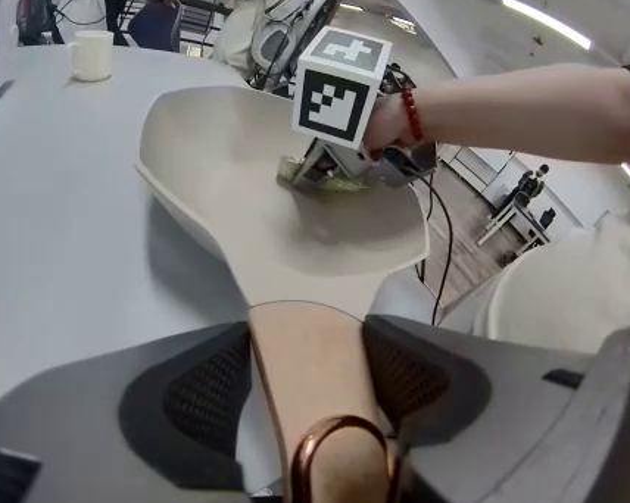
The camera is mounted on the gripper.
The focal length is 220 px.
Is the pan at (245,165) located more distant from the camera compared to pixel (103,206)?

Yes

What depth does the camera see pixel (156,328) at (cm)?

Somewhere near 14 cm.

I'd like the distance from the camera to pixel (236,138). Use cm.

It's 28 cm away.

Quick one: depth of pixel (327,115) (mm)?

I'd estimate 159 mm.

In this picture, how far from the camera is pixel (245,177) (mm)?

Around 277 mm.

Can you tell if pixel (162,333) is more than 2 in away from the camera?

Yes

